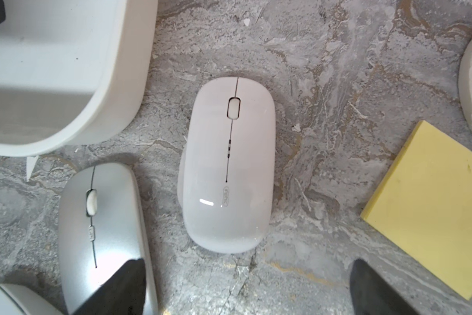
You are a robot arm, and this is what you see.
How far in front of the tool tip does the yellow notepad at (444,205) sit along the gripper's pointing direction, ignoring sideways offset? -> 6.9 centimetres
I need the distance from the fingertips to the white mouse at (224,187). -> 6.9 centimetres
Where's the yellow notepad at (444,205) relative to the claw, left or right? -> right
